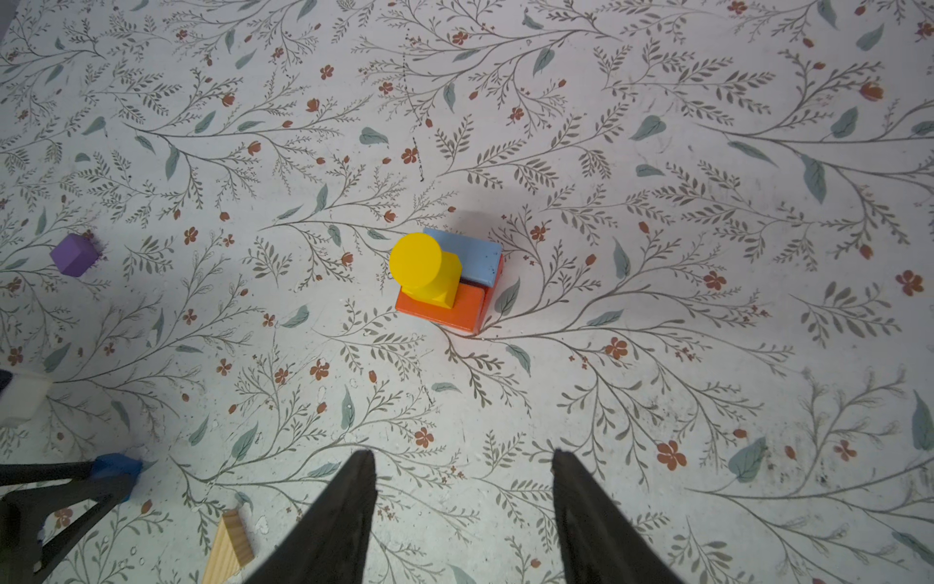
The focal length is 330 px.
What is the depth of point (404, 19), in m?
0.354
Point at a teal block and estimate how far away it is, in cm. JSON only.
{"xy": [478, 254], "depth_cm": 23.7}
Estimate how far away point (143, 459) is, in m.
0.286
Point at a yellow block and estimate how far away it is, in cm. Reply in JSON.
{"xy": [231, 552], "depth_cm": 24.5}
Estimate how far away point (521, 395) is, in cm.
25.4
